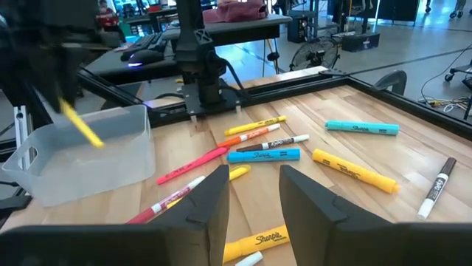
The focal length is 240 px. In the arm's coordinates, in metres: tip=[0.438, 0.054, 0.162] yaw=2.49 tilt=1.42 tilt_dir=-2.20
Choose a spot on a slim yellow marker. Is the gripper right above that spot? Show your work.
Slim yellow marker: pixel (69, 113)
Spot straight below the gripper: below the picture
Gap right in the picture ≈ -0.221 m
Gap up in the picture ≈ 0.183 m
Picture right, in the arm's axes = (cos(yaw), sin(yaw)) = (cos(2.49), sin(2.49)) = (-0.795, 0.606)
Picture up, in the arm's axes = (-sin(yaw), cos(yaw)) = (-0.606, -0.795)
Move = gap right · picture right + gap up · picture up = -0.221 · (-0.795, 0.606) + 0.183 · (-0.606, -0.795) = (0.065, -0.279) m
New position = tip + move = (0.438, 0.054) + (0.065, -0.279) = (0.503, -0.225) m
Distance to move = √(0.065² + (-0.279)²) = 0.286 m
Lined up (within 0.02 m)? 0.286 ≥ 0.02, so no
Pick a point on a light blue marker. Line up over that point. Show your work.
Light blue marker: pixel (335, 125)
Spot straight below the gripper: below the picture
Gap right in the picture ≈ 0.161 m
Gap up in the picture ≈ 0.317 m
Picture right, in the arm's axes = (cos(yaw), sin(yaw)) = (cos(2.49), sin(2.49)) = (-0.795, 0.606)
Picture up, in the arm's axes = (-sin(yaw), cos(yaw)) = (-0.606, -0.795)
Move = gap right · picture right + gap up · picture up = 0.161 · (-0.795, 0.606) + 0.317 · (-0.606, -0.795) = (-0.320, -0.154) m
New position = tip + move = (0.438, 0.054) + (-0.320, -0.154) = (0.118, -0.100) m
Distance to move = √((-0.320)² + (-0.154)²) = 0.355 m
Already lined up (within 0.02 m)? 0.355 ≥ 0.02, so no
